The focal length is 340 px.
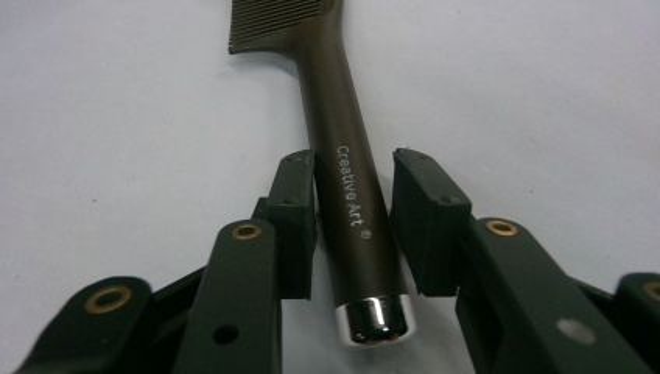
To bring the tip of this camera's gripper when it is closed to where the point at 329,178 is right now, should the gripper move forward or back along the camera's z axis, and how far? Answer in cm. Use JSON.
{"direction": "back", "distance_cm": 1.8}

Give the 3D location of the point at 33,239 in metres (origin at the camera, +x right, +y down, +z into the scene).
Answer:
(-0.100, 0.018, 0.113)

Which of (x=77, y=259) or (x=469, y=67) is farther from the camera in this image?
(x=469, y=67)

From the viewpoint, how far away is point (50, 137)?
130 millimetres

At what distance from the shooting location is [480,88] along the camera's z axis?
0.13 metres

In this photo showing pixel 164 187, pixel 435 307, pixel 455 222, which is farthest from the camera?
pixel 164 187

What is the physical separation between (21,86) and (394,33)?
16.0 centimetres

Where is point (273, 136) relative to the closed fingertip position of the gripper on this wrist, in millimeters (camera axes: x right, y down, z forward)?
(-29, -25, 11)

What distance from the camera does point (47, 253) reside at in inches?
4.36

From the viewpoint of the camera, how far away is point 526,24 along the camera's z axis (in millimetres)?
138

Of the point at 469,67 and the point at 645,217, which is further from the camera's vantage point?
the point at 469,67

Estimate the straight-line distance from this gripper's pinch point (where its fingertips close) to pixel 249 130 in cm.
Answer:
4.9

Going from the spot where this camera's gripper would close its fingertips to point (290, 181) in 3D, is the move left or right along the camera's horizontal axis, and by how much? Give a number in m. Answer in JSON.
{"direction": "left", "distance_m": 0.018}

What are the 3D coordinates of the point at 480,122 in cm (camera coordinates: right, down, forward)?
(5.4, -2.3, 12.0)

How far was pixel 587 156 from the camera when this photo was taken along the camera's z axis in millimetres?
112

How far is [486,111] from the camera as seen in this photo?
12.2 cm

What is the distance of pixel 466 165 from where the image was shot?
0.372ft

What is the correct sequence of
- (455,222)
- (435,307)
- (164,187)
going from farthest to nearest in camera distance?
(164,187) > (435,307) > (455,222)

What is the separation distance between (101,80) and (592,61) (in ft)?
0.64

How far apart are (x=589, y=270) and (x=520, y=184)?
31 mm

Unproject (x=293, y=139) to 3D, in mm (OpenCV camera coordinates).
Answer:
(-13, -17, 123)

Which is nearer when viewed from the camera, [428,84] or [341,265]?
[341,265]

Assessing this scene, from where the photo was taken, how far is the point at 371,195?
0.09 metres

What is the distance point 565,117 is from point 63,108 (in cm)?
19.3

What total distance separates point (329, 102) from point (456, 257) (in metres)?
0.06

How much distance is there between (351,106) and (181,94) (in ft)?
0.24

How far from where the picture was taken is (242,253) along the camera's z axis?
63 millimetres
